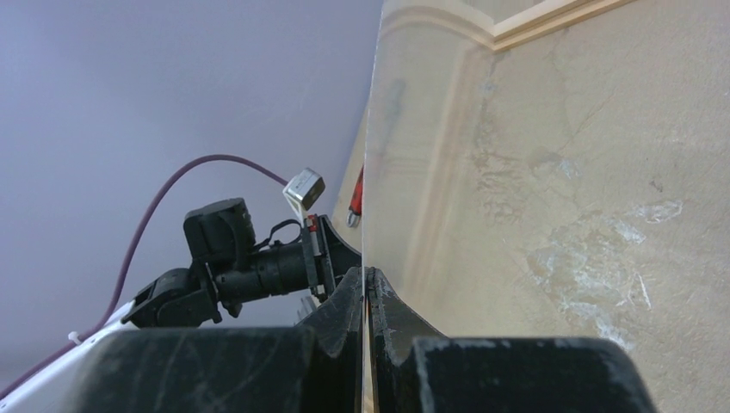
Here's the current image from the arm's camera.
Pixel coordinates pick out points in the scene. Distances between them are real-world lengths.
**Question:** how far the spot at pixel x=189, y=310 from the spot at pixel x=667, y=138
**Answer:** 440 mm

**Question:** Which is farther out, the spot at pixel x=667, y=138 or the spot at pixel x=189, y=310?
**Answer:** the spot at pixel x=189, y=310

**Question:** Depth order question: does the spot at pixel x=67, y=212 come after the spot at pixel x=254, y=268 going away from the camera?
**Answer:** yes

